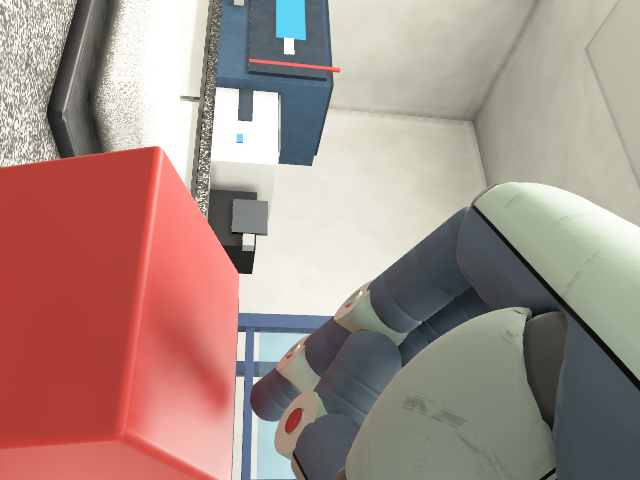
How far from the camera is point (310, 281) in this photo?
171.93 inches

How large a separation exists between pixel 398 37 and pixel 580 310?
193.03 inches

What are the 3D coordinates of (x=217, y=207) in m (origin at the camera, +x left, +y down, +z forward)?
(0.469, -0.149, 2.692)

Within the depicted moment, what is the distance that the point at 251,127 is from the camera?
2.75 metres

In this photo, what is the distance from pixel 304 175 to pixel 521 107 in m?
1.79

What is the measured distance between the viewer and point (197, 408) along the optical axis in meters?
0.12

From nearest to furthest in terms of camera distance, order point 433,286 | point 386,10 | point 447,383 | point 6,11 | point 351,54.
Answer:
point 447,383
point 433,286
point 6,11
point 386,10
point 351,54

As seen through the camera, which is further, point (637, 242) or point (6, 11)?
point (6, 11)

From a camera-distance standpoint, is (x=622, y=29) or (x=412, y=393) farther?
(x=622, y=29)

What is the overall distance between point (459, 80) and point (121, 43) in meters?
4.43

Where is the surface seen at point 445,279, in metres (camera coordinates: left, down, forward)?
(-0.026, 0.008, 0.123)

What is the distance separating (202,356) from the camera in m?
0.13

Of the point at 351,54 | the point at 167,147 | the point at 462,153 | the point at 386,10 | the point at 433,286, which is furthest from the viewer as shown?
the point at 462,153

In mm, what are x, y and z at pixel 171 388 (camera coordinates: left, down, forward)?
(28, 28, 112)

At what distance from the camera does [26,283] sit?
109mm

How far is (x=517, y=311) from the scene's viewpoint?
0.08 meters

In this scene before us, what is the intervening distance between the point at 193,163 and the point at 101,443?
270.7 centimetres

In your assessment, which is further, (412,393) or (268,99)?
(268,99)

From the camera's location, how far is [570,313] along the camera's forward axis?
0.250 feet

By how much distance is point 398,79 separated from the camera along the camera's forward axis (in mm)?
5047

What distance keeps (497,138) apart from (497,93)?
0.40 meters

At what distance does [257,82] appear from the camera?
2831mm

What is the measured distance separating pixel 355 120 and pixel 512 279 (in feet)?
17.45
